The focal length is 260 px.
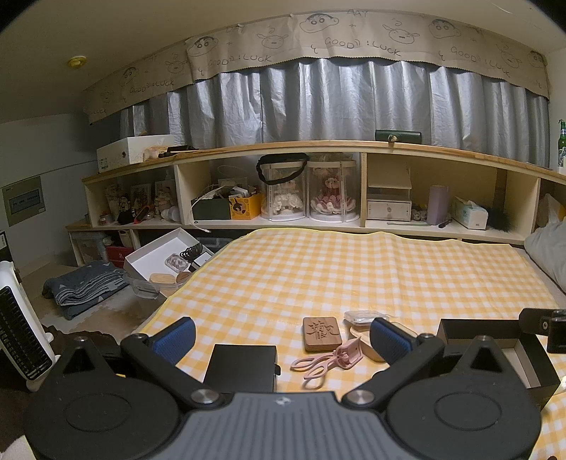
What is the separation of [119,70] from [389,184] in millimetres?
1638

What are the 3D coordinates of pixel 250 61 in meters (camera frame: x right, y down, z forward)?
(-0.145, -0.889, 0.947)

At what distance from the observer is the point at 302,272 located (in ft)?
2.166

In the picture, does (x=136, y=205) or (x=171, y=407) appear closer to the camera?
(x=171, y=407)

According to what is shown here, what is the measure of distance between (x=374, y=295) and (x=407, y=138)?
576 mm

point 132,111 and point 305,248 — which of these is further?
point 132,111

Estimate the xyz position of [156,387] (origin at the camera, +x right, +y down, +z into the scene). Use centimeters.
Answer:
(-3.4, 3.5, 6.0)

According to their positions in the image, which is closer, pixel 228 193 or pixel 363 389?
pixel 363 389

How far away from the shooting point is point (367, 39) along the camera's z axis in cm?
76.9

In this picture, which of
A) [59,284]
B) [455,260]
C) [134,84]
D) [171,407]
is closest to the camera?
[171,407]

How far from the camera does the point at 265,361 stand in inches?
14.03

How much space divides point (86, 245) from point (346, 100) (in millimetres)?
1630

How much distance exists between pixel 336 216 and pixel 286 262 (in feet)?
1.070

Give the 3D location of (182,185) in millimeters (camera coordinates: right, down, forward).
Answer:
(-399, -292, 976)

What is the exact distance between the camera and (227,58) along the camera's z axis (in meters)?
0.955

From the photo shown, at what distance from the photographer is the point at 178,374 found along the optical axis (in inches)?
2.77

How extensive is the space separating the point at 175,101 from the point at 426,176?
1.251m

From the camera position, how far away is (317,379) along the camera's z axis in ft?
1.232

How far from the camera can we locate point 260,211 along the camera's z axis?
1046mm

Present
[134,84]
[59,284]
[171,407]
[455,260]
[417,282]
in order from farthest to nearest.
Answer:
1. [134,84]
2. [59,284]
3. [455,260]
4. [417,282]
5. [171,407]

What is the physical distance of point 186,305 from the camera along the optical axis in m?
0.534

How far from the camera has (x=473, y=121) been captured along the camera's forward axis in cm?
81.1

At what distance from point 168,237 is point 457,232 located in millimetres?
1067
